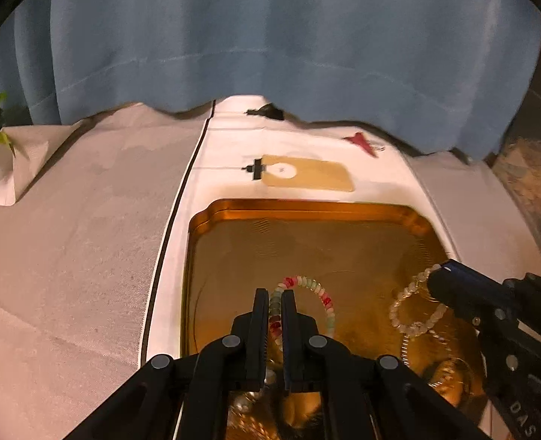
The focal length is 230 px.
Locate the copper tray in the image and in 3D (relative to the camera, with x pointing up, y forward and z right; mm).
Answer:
(314,211), at (9, 224, 43)

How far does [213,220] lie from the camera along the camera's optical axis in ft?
0.688

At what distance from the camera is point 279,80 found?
11.99 inches

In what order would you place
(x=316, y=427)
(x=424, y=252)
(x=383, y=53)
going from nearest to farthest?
(x=316, y=427) → (x=424, y=252) → (x=383, y=53)

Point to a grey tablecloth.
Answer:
[71, 226]

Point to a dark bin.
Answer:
(539, 170)

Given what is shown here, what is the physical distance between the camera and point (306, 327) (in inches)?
3.45

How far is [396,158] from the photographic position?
0.328 meters

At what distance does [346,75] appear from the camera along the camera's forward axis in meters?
0.264

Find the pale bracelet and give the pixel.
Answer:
(408, 312)

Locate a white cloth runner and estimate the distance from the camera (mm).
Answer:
(314, 151), 308 mm

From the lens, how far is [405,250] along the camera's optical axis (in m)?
0.213

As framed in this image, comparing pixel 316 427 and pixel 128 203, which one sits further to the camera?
pixel 128 203

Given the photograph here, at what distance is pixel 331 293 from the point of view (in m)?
0.178

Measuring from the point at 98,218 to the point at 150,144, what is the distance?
0.460 ft

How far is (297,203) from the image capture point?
220mm

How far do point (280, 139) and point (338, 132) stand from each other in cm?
10.8

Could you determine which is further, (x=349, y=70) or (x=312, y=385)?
(x=349, y=70)

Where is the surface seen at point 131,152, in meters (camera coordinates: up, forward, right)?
(0.102, 0.283, -0.202)

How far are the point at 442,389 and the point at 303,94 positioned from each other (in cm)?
38.0

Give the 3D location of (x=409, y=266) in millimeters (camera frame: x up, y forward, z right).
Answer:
(-45, 200, 141)

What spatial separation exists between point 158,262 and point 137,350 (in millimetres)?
78
